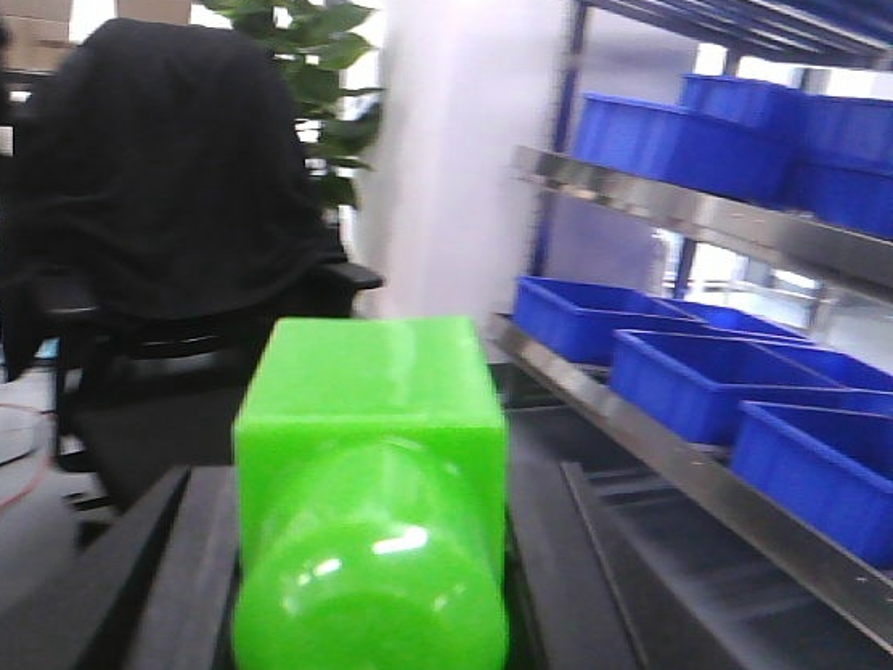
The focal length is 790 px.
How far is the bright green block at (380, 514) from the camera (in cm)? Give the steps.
True size ≈ 2.9 cm
Opposite edges: (240, 514), (505, 514)
Apparent size = 505 − 240 = 265 px
Depth = focal length × true size / apparent size = 790 × 2.9 / 265 = 8.6 cm
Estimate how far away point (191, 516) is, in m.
0.099
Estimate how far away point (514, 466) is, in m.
0.101
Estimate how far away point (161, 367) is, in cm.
173.5
